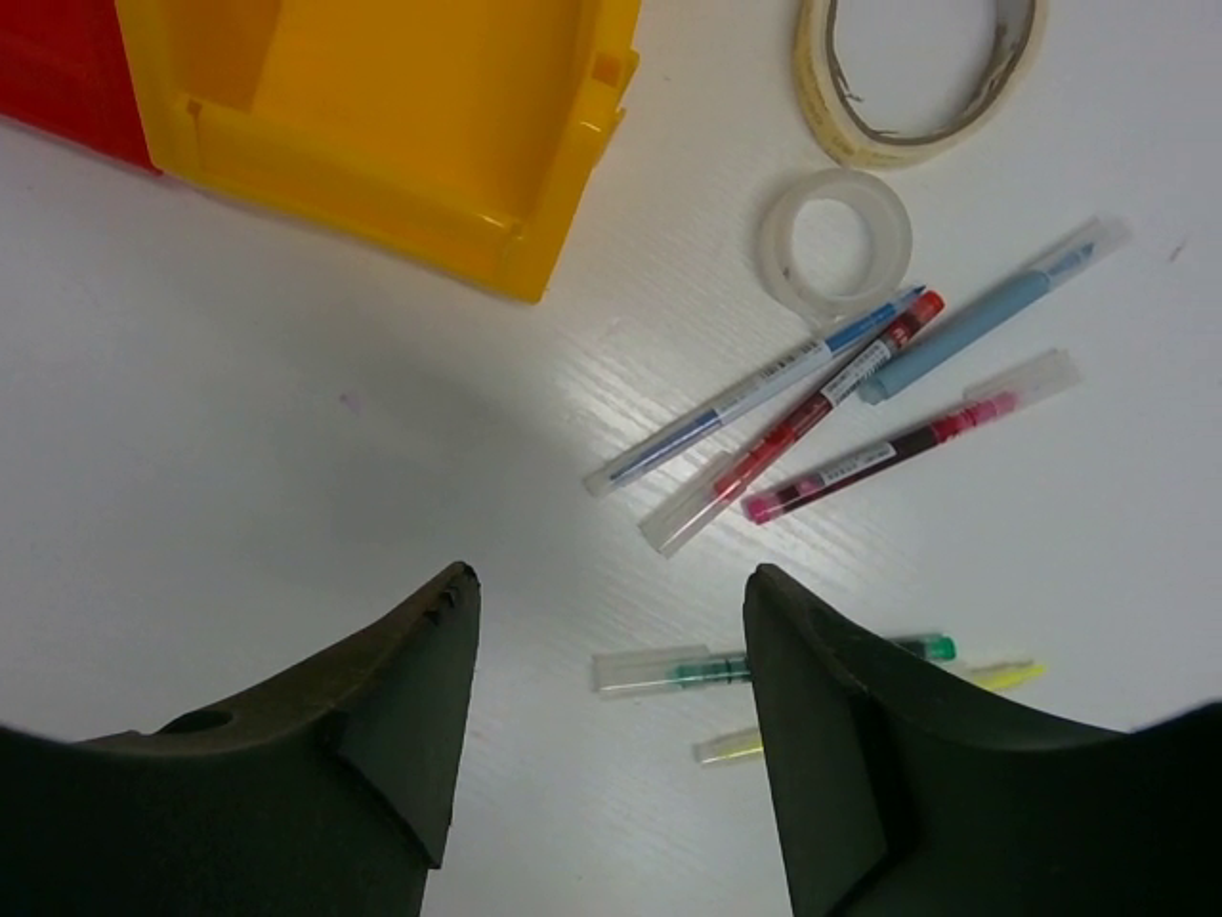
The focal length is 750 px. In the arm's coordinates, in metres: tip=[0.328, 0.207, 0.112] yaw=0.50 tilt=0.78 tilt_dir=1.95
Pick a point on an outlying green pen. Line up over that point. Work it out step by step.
Outlying green pen: at (684, 667)
Spot straight below the gripper: (573, 505)
Gap right in the picture ≈ 0.040 m
Gap up in the picture ≈ -0.062 m
Picture right, in the arm's axes = (cos(yaw), sin(yaw)) = (cos(0.50), sin(0.50)) = (0.878, 0.479)
Picture up, in the arm's axes = (-sin(yaw), cos(yaw)) = (-0.479, 0.878)
Move = gap right · picture right + gap up · picture up = 0.040 · (0.878, 0.479) + (-0.062) · (-0.479, 0.878) = (0.065, -0.035) m
Target = tip + move = (0.328, 0.207) + (0.065, -0.035) = (0.393, 0.172) m
Length of the move = √(0.065² + (-0.035)²) = 0.074 m
Lined up before moving (within 0.02 m)? 0.074 ≥ 0.02, so no
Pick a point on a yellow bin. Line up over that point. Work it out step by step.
Yellow bin: at (440, 128)
Spot straight below the gripper: (573, 505)
Gap right in the picture ≈ -0.044 m
Gap up in the picture ≈ 0.129 m
Picture right, in the arm's axes = (cos(yaw), sin(yaw)) = (cos(0.50), sin(0.50)) = (0.878, 0.479)
Picture up, in the arm's axes = (-sin(yaw), cos(yaw)) = (-0.479, 0.878)
Move = gap right · picture right + gap up · picture up = -0.044 · (0.878, 0.479) + 0.129 · (-0.479, 0.878) = (-0.100, 0.092) m
Target = tip + move = (0.328, 0.207) + (-0.100, 0.092) = (0.228, 0.299) m
Length of the move = √((-0.100)² + 0.092²) = 0.136 m
Lined up before moving (within 0.02 m)? 0.136 ≥ 0.02, so no
